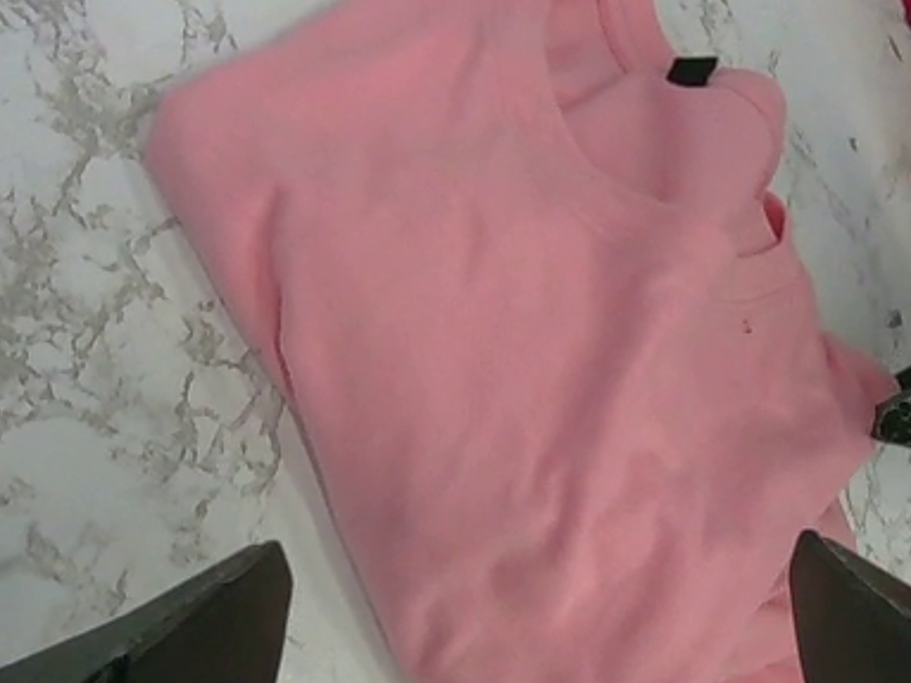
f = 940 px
the light pink t-shirt at x=498, y=248 side relative to gripper (left/right) = left
the black tag at x=688, y=70 left-right offset = right 5 centimeters
